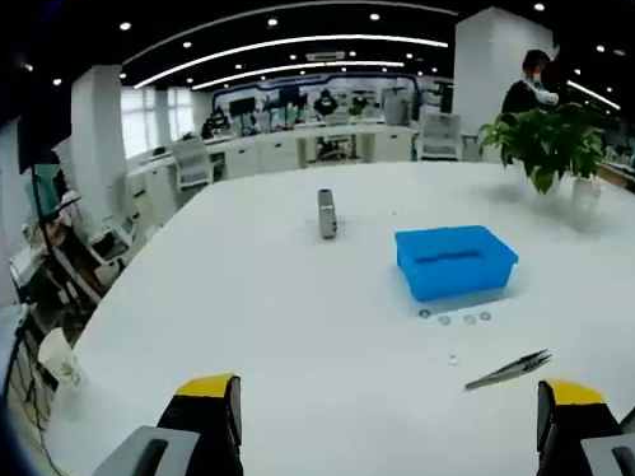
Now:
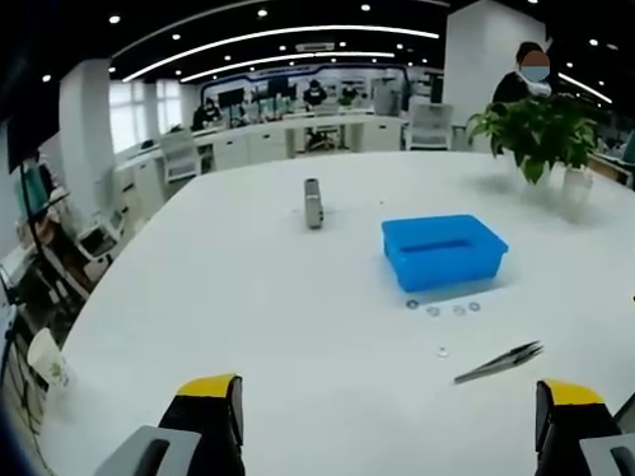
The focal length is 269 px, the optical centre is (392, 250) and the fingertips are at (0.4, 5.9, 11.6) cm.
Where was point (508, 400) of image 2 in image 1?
[516, 407]
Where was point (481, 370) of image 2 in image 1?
[491, 377]
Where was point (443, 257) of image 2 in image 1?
[455, 268]
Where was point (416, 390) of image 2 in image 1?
[427, 396]
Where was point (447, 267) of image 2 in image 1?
[458, 278]
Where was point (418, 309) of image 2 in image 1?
[429, 319]
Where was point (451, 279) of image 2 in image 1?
[462, 289]
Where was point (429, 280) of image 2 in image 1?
[441, 290]
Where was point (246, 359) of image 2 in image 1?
[253, 365]
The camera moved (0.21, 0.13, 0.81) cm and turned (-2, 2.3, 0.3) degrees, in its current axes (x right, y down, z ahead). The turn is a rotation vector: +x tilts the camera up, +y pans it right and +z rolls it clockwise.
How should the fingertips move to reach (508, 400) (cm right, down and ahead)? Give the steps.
Match in image 1: (516, 407)
Lens distortion: too large to triangulate
Depth ≈ 22.0 cm
Right of the camera ≈ 11.6 cm
Down from the camera ≈ 14.9 cm
From the fingertips = (right, down, depth) - fingertips = (11.6, 14.9, 22.0) - (0.4, 5.9, 11.6) = (11.2, 9.0, 10.4) cm
Would closing now pinch that exact spot? no
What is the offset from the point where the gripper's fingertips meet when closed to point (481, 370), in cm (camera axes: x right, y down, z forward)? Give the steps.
Match in image 1: (491, 377)
Lens distortion: too large to triangulate
Depth ≈ 25.4 cm
Right of the camera ≈ 9.5 cm
Down from the camera ≈ 12.7 cm
From the fingertips = (right, down, depth) - fingertips = (9.5, 12.7, 25.4) - (0.4, 5.9, 11.6) = (9.1, 6.8, 13.8) cm
Would closing now pinch that exact spot? no
